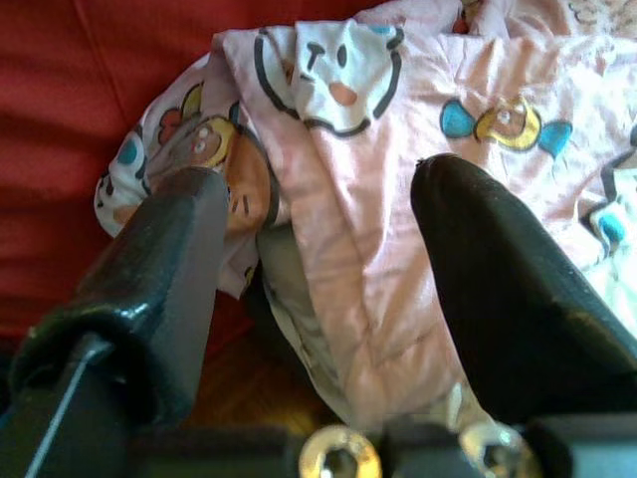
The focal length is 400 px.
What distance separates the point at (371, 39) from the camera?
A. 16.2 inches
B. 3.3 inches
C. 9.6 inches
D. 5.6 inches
A.
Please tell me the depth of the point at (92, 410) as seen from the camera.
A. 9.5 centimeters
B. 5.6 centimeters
B.
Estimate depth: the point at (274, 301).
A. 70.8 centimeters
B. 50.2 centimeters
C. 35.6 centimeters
B.
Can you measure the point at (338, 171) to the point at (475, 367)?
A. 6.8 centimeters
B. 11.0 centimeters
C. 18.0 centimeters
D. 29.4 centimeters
D.
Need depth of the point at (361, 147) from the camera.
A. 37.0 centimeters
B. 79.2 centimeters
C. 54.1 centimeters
A.
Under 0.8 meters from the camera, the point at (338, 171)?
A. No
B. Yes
B.
